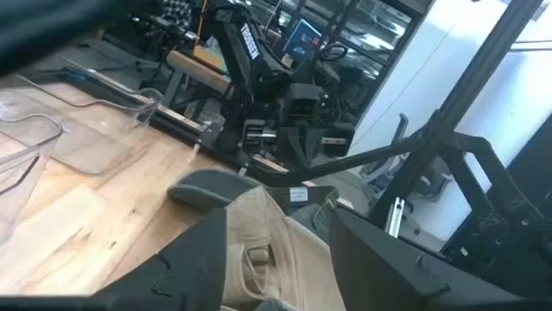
Which would the camera see as farther away: the point at 143,197 or the point at 369,102?
=> point at 369,102
In this image, is the point at 287,99 over 0.3m away from the camera?
=> Yes.
Which lies at the greater depth: the point at 430,237 or the point at 230,120?
=> point at 430,237
